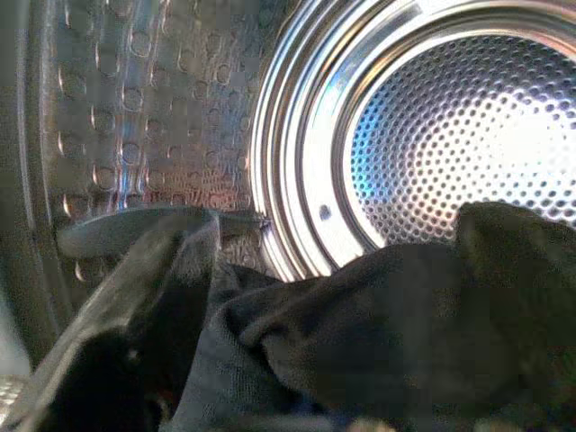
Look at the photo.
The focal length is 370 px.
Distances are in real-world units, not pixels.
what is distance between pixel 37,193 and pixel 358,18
0.433 metres

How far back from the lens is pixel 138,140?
0.382 metres

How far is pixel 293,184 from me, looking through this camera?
0.576 metres

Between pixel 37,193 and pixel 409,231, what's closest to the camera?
pixel 37,193

